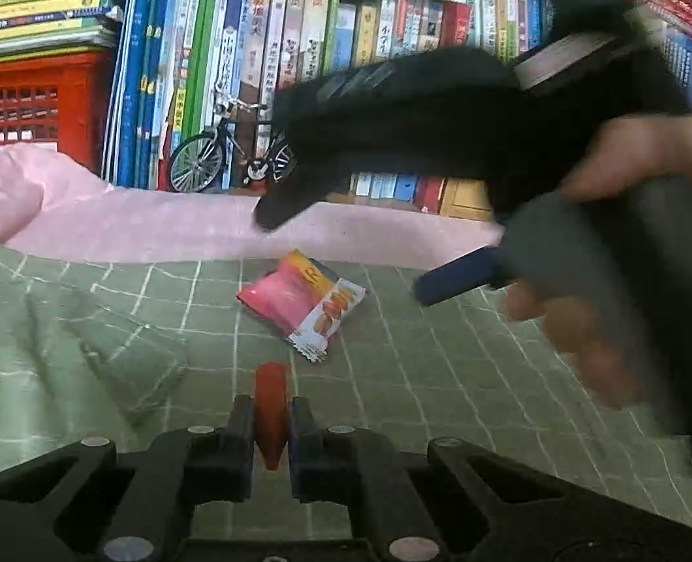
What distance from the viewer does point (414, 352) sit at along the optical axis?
282 mm

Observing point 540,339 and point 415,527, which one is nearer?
point 415,527

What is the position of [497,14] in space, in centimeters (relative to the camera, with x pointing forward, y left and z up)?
(50.2, -19.0, 31.4)

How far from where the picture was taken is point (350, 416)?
0.22m

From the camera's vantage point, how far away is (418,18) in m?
0.47

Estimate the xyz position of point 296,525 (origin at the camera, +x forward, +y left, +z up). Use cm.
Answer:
(16.7, 1.6, -9.2)

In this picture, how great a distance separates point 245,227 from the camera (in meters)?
0.40

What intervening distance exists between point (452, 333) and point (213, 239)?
19.2cm

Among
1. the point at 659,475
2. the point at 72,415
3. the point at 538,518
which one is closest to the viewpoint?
the point at 538,518

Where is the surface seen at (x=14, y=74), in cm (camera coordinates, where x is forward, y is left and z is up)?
(34.2, 29.4, 19.4)

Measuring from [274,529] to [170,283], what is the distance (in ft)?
0.60

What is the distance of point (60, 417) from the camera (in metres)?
0.16

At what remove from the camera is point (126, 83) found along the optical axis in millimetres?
399

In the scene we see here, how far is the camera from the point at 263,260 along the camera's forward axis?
13.68 inches

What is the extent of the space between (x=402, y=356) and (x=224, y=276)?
130mm

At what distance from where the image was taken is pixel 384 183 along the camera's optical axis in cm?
55.1

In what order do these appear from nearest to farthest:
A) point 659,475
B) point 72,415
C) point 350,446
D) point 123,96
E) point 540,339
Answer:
point 350,446, point 72,415, point 659,475, point 540,339, point 123,96

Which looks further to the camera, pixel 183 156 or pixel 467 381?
pixel 183 156

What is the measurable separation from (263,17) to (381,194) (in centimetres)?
23.5

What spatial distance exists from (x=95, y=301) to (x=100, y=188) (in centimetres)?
20.2

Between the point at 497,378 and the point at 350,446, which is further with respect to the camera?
the point at 497,378

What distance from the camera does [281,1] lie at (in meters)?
0.42

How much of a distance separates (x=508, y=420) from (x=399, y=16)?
410 mm
